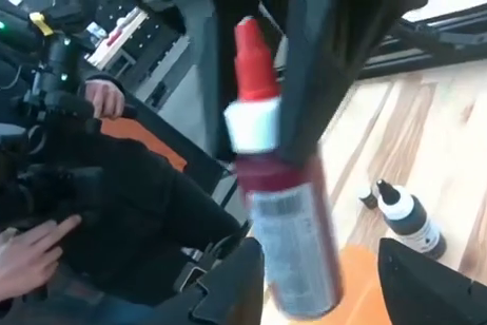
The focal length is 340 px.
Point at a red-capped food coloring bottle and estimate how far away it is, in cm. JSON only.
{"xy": [284, 189], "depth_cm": 12.0}
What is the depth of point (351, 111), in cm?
57.2
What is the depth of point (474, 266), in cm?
31.5
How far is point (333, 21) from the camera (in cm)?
10.7
